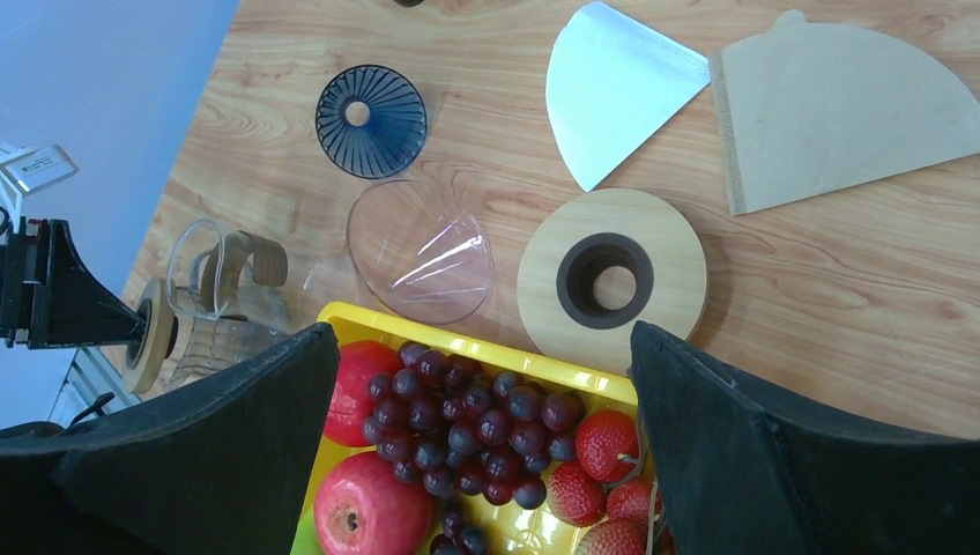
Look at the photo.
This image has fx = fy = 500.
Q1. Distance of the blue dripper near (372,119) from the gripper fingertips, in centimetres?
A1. The blue dripper near (372,119) is 37.3 centimetres away.

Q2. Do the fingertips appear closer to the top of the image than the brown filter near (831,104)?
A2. No.

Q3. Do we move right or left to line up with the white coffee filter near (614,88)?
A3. I'm going with right.

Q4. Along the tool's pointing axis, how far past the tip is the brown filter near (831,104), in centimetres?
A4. The brown filter near (831,104) is 16.3 centimetres ahead.

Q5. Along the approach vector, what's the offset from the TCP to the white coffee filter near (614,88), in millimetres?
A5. 235 millimetres more.

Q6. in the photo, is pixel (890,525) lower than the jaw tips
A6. Yes.

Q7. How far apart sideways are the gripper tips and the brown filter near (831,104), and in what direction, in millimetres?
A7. Roughly 195 millimetres to the right.

